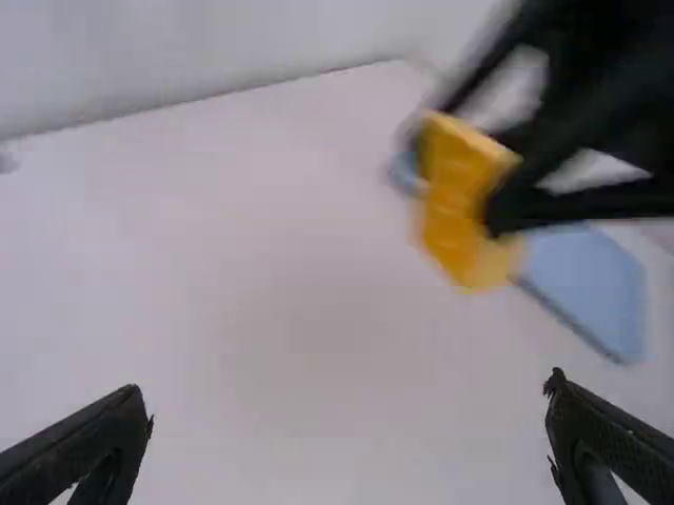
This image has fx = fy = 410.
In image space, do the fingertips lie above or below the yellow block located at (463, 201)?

below

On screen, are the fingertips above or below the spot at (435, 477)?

above

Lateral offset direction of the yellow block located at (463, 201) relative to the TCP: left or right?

right

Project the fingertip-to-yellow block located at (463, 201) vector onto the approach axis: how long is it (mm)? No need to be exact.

36 mm

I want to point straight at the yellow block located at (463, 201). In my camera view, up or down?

up

